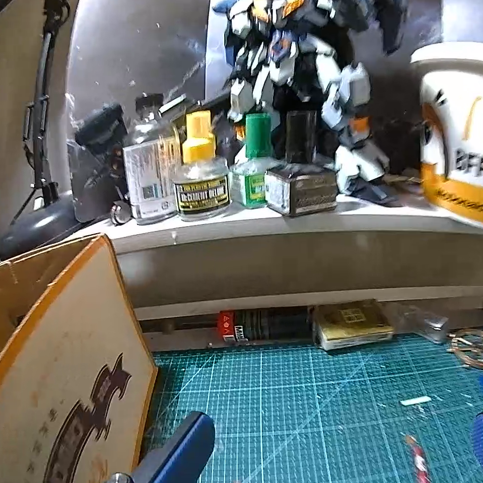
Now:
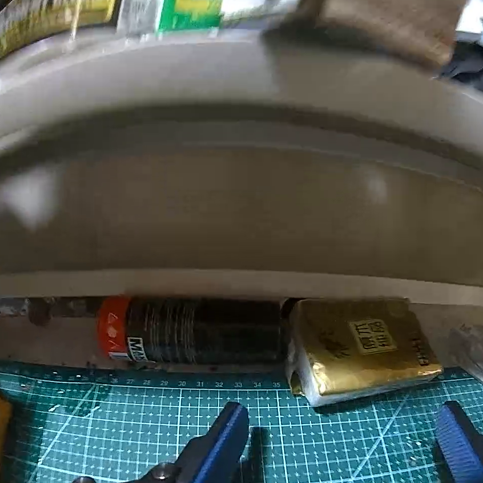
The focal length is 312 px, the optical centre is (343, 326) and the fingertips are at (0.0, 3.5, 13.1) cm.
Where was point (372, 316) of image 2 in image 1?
[354, 307]
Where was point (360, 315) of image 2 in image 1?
[347, 307]
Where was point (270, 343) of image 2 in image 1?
[303, 324]
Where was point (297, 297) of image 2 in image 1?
[317, 304]
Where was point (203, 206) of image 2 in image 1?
[262, 265]
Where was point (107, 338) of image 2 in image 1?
[223, 328]
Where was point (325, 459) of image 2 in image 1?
[333, 373]
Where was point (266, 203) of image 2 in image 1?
[295, 260]
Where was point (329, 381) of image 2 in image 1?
[328, 335]
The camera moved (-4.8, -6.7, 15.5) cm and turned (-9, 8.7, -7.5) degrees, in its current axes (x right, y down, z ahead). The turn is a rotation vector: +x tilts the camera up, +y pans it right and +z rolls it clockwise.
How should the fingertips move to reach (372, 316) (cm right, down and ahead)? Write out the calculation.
Same point in image 1: (354, 307)
Lens distortion: small
Corrected for the turn = (354, 307) rotated by (9, -8.7, 7.5) degrees = (312, 255)
Disparity in y = 255 - 316 = -61 px
Pixels from centre = 255 - 326 = -71 px
Depth = (focal length * move down - pixels from centre * move ahead) / disparity = (312 * (-6.7) - (-71) * 15.5) / (-61) = (-2090.4 - (-1100.5)) / (-61) = -989.9 / (-61) = 16.2 cm
Right of the camera = (x - centre x) * depth / focal length = (372 - 343) * 16.2 / 312 = 1.5 cm
Down from the camera = (y - centre y) * depth / focal length = (316 - 326) * 16.2 / 312 = -0.5 cm
Offset = (right, down, depth) - fingertips = (1.5, -0.5, 16.2) - (0.0, 3.5, 13.1) = (1.5, -4.0, 3.1) cm
Is that point where the fingertips would close? no
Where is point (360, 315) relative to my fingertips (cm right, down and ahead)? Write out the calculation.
Same point in image 1: (347, 307)
Lens distortion: small
Corrected for the turn = (347, 307) rotated by (9, -8.7, 7.5) degrees = (305, 254)
Disparity in y = 254 - 315 = -61 px
Pixels from centre = 254 - 326 = -72 px
Depth = (focal length * move down - pixels from centre * move ahead) / disparity = (312 * (-6.7) - (-72) * 15.5) / (-61) = (-2090.4 - (-1116)) / (-61) = -974.4 / (-61) = 16.0 cm
Right of the camera = (x - centre x) * depth / focal length = (360 - 343) * 16.0 / 312 = 0.9 cm
Down from the camera = (y - centre y) * depth / focal length = (315 - 326) * 16.0 / 312 = -0.6 cm
Offset = (right, down, depth) - fingertips = (0.9, -0.6, 16.0) - (0.0, 3.5, 13.1) = (0.9, -4.1, 2.9) cm
Is that point where the fingertips would close? no
